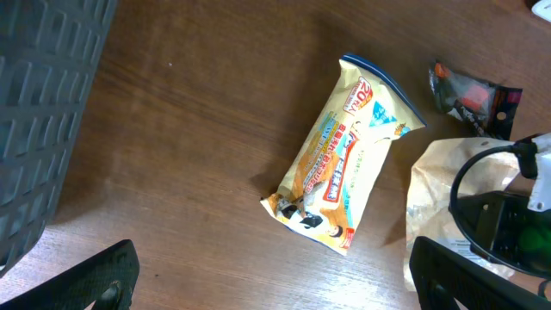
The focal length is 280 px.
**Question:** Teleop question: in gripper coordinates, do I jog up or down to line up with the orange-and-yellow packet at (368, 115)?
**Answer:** Move down.

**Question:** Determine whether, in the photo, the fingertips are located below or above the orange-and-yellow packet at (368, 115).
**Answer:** In the photo, the fingertips are below the orange-and-yellow packet at (368, 115).

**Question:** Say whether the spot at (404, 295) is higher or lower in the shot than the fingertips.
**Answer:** In the shot, the spot at (404, 295) appears lower than the fingertips.

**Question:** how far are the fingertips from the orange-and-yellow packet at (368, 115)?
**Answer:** Estimated at 0.246 m.

